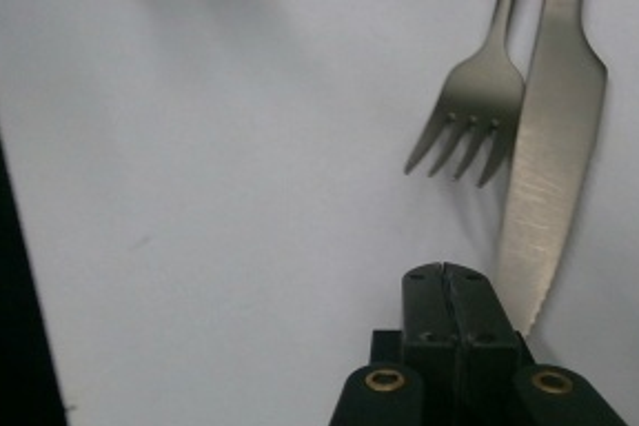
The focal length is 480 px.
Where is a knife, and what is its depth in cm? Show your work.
Location: (560, 114)
Endpoints: (514, 160), (583, 173)
Apparent size = √((583 - 514)² + (173 - 160)²) = 70 px
Real size ≈ 1.8 cm
Distance from the camera = focal length · real size / apparent size = 480 · 1.8 / 70 = 12.3 cm
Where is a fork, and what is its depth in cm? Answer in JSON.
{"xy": [480, 103], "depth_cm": 13.2}
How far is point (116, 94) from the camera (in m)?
0.153
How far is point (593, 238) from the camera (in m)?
0.118
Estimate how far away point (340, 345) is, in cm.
11.7
